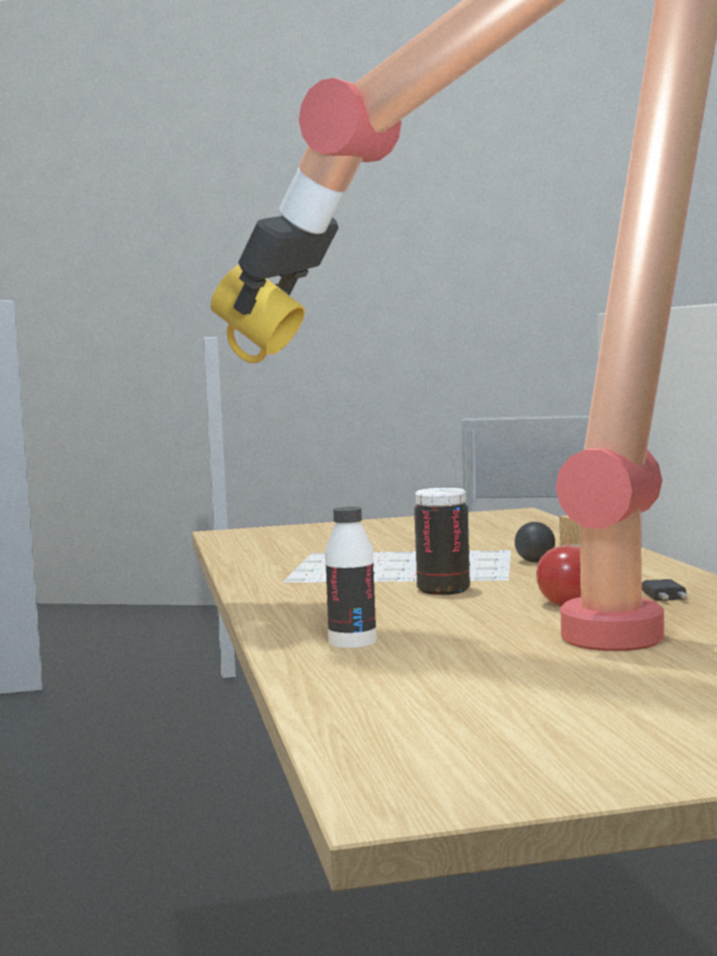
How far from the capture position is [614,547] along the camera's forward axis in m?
1.135

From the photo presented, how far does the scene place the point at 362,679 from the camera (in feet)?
3.508

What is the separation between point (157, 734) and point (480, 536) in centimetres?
169.7

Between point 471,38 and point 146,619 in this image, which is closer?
point 471,38

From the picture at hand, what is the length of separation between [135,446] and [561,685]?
3.940 metres

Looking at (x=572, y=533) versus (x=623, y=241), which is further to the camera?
(x=572, y=533)

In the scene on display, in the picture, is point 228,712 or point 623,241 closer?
point 623,241

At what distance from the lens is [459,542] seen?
1401 millimetres

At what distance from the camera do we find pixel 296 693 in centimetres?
103.4

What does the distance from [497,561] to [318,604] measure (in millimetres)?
330

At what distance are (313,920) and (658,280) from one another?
1.497 metres

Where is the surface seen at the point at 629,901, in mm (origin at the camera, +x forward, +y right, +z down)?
(2158, 508, 793)

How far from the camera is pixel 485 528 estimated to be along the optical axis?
1.890m

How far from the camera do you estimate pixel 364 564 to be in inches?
46.38

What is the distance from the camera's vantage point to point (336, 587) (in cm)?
118.0

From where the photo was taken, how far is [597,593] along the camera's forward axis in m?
1.147

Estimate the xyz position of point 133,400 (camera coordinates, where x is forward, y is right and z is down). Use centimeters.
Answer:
(477.0, -93.4, -32.3)
